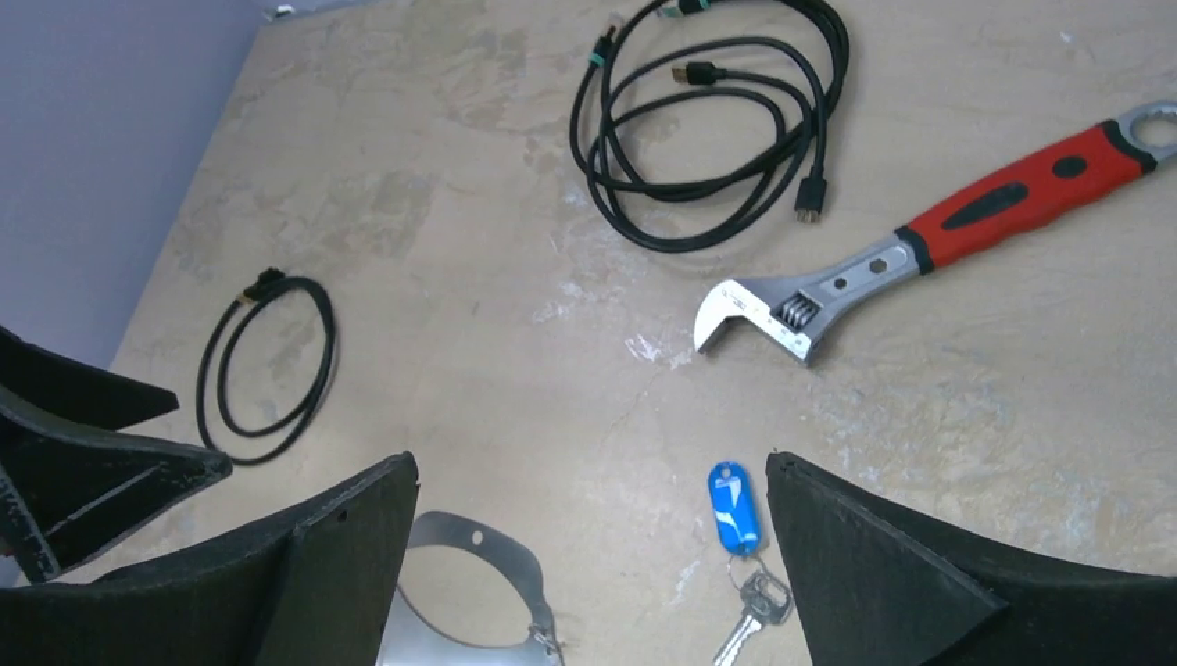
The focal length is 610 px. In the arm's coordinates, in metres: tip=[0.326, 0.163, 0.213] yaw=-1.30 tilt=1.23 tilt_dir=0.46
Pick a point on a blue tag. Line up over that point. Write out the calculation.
Blue tag: pixel (733, 502)
Going straight down, the gripper lands at: (765, 514)
Offset right in the image ~ -0.015 m
Offset up in the image ~ 0.006 m
Image right, in the arm's axes = (cos(yaw), sin(yaw)) = (cos(-1.30), sin(-1.30)) = (0.267, -0.964)
Image up, in the arm's axes = (-sin(yaw), cos(yaw)) = (0.964, 0.267)
Move = offset right * image right + offset up * image up = -0.015 * (0.267, -0.964) + 0.006 * (0.964, 0.267) = (0.002, 0.016) m
Target = tip + move = (0.326, 0.163) + (0.002, 0.016) = (0.328, 0.179) m
Distance to move = sqrt(0.002**2 + 0.016**2) = 0.016 m
Lined up to begin with (within 0.02 m)? 0.016 < 0.02, so yes
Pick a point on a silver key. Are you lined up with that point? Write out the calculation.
Silver key: pixel (766, 595)
Going straight down, the gripper lands at: (765, 514)
Offset right in the image ~ -0.002 m
Offset up in the image ~ -0.039 m
Image right, in the arm's axes = (cos(yaw), sin(yaw)) = (cos(-1.30), sin(-1.30)) = (0.267, -0.964)
Image up, in the arm's axes = (-sin(yaw), cos(yaw)) = (0.964, 0.267)
Move = offset right * image right + offset up * image up = -0.002 * (0.267, -0.964) + (-0.039) * (0.964, 0.267) = (-0.038, -0.008) m
Target = tip + move = (0.326, 0.163) + (-0.038, -0.008) = (0.288, 0.155) m
Distance to move = sqrt((-0.038)**2 + (-0.008)**2) = 0.039 m
Lined up (within 0.02 m)? 0.039 >= 0.02, so no
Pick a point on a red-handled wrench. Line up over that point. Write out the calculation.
Red-handled wrench: pixel (1097, 160)
Going straight down, the gripper lands at: (765, 514)
Offset right in the image ~ 0.176 m
Offset up in the image ~ 0.156 m
Image right, in the arm's axes = (cos(yaw), sin(yaw)) = (cos(-1.30), sin(-1.30)) = (0.267, -0.964)
Image up, in the arm's axes = (-sin(yaw), cos(yaw)) = (0.964, 0.267)
Move = offset right * image right + offset up * image up = 0.176 * (0.267, -0.964) + 0.156 * (0.964, 0.267) = (0.197, -0.128) m
Target = tip + move = (0.326, 0.163) + (0.197, -0.128) = (0.523, 0.035) m
Distance to move = sqrt(0.197**2 + (-0.128)**2) = 0.235 m
Lined up to begin with (within 0.02 m)? 0.235 >= 0.02, so no
